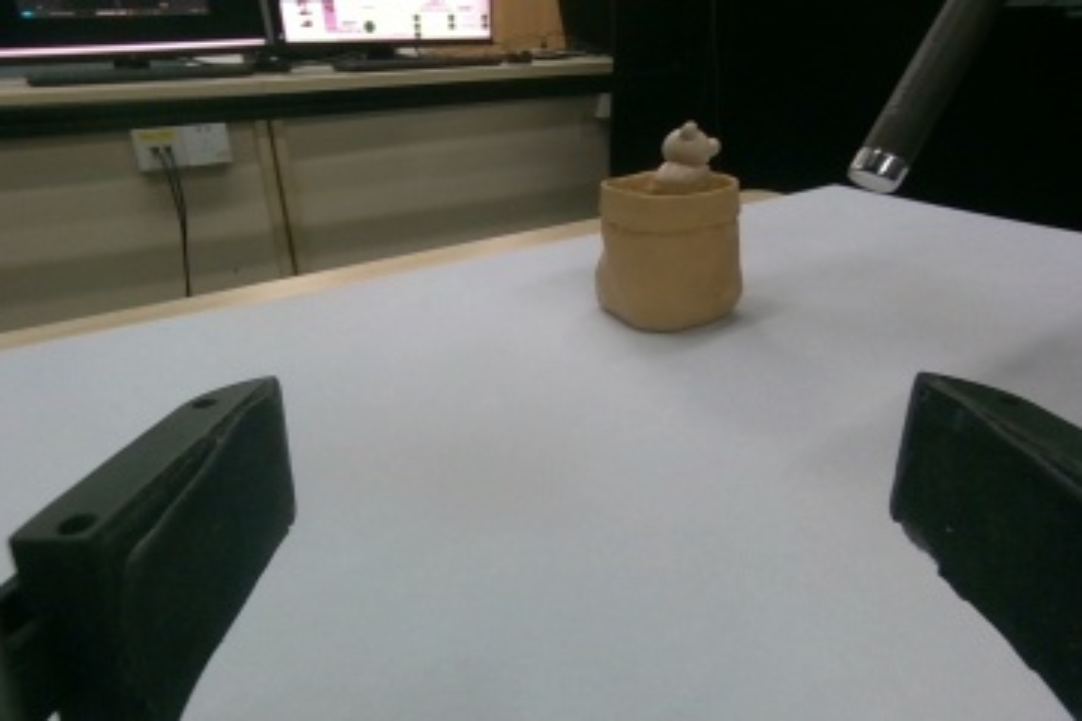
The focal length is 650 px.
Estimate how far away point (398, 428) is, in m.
0.287
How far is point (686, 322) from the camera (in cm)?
36.5
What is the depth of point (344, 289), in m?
0.436
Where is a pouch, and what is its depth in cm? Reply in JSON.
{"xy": [671, 250], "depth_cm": 34.4}
